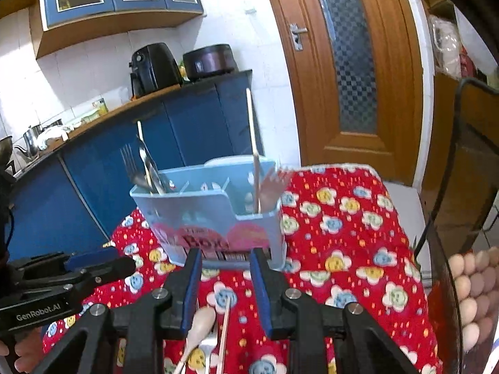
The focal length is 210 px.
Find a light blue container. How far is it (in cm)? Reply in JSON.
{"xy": [207, 211], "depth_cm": 23.2}
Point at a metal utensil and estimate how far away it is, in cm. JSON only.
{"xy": [209, 343], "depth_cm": 20.4}
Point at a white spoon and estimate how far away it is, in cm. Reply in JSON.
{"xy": [203, 318], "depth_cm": 22.7}
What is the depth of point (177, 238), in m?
0.280
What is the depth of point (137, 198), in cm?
26.5
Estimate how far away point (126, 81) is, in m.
1.076
